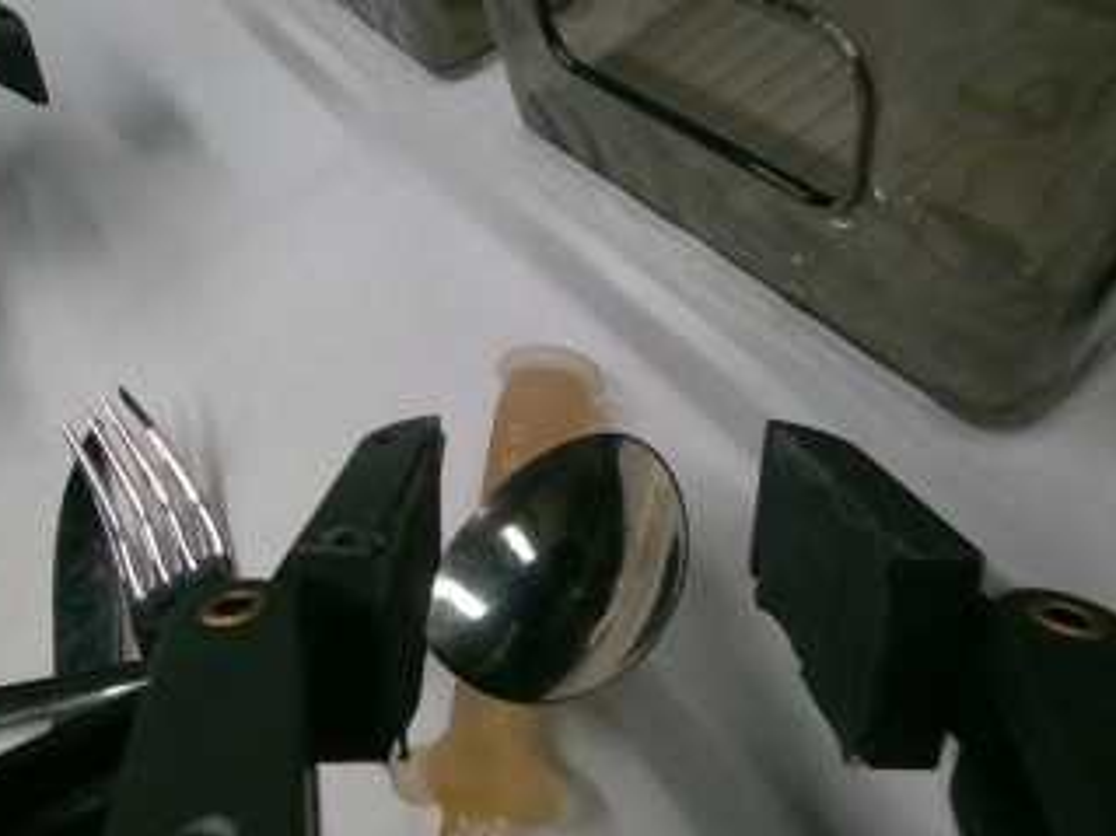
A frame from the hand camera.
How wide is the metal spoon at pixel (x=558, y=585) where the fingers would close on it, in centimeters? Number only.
2.8
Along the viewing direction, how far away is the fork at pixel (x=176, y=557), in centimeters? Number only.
16.0
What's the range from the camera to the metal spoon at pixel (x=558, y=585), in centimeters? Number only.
10.1
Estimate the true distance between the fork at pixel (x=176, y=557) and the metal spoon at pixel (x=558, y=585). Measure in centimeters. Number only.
9.8
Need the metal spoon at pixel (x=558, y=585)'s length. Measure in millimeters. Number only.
39
